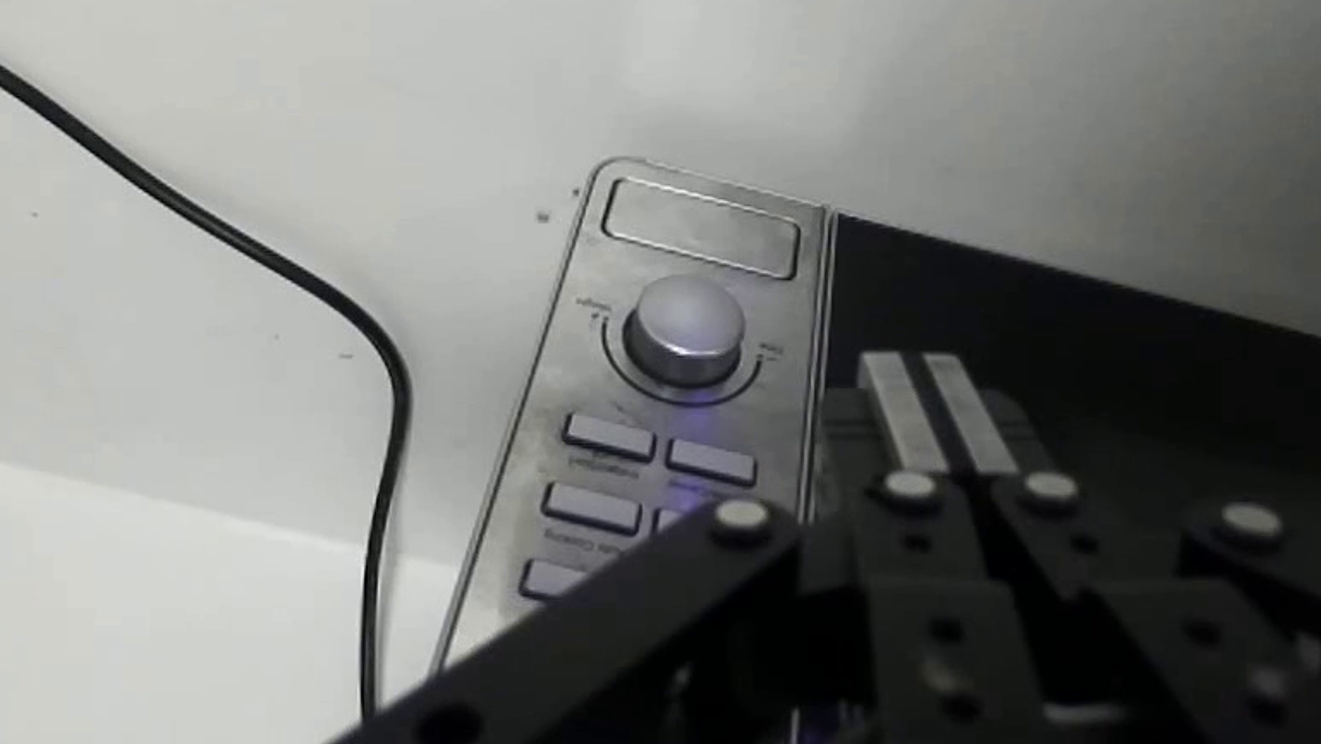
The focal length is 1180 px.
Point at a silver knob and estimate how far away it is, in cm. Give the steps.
Position in the image: (684, 327)
Edges: (626, 318), (742, 342)
Span in pixels = sqrt((742 - 626)^2 + (342 - 318)^2) = 118 px
Actual span ≈ 3.2 cm
Depth = focal length * actual span / span in pixels = 1180 * 3.2 / 118 = 32.0 cm
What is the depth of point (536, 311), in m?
0.45
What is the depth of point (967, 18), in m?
0.34
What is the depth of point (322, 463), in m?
0.55
